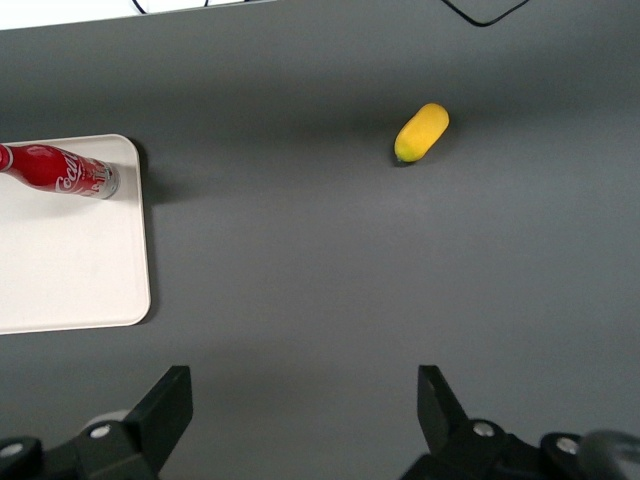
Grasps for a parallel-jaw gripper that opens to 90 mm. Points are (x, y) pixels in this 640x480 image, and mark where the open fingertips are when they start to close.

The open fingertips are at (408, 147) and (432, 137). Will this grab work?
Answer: No

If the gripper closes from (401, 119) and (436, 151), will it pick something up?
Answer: Yes

